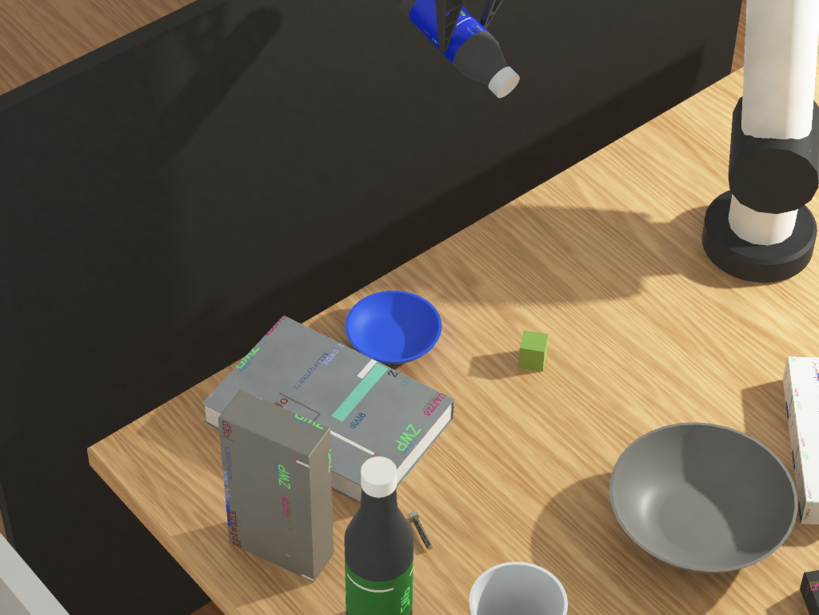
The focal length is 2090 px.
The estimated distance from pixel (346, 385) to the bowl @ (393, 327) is 0.4 ft.
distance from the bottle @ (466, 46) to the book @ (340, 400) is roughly 1.2 ft
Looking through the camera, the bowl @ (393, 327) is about 7.1 ft away.
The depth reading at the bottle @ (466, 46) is 6.8 ft.
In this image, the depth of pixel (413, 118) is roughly 8.0 ft.
